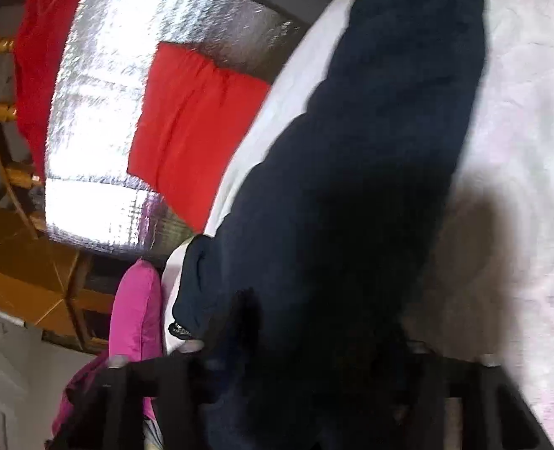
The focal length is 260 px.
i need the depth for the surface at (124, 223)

about 84.6 centimeters

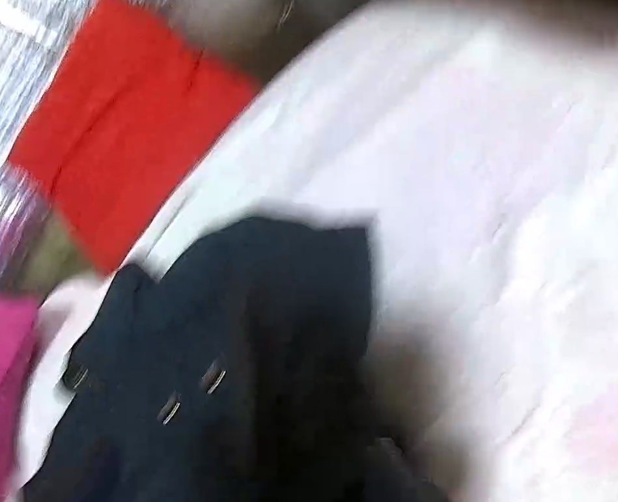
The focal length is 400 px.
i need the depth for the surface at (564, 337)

about 15.1 centimeters

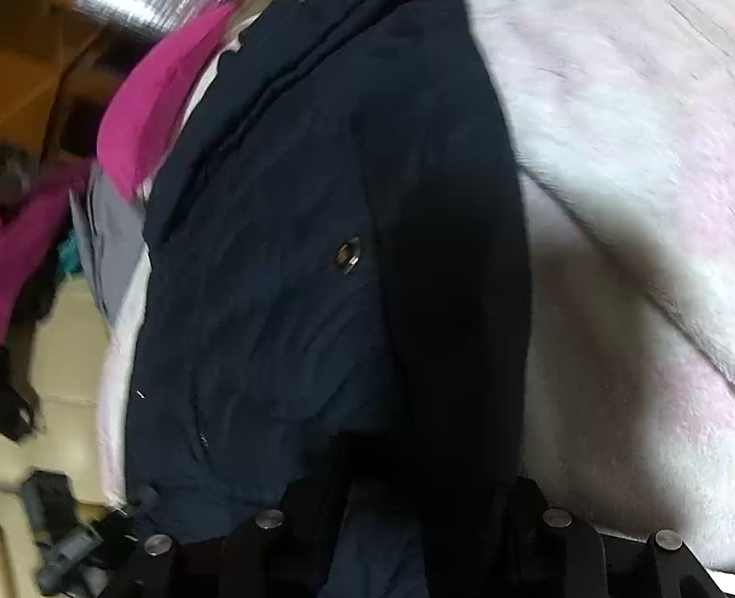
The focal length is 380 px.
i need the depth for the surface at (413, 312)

about 11.8 centimeters

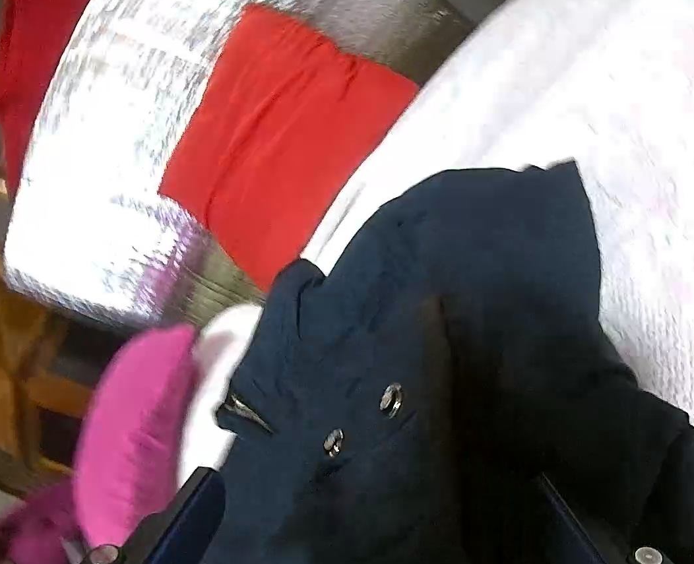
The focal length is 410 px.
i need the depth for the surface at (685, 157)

about 12.2 centimeters

